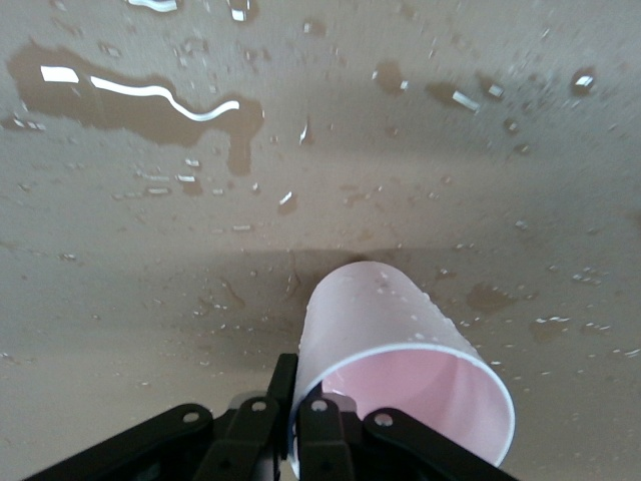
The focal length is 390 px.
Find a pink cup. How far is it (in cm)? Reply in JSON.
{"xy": [405, 377], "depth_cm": 18.7}
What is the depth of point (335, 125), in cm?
18.7
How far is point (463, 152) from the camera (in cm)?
19.1
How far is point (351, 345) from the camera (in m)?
0.127
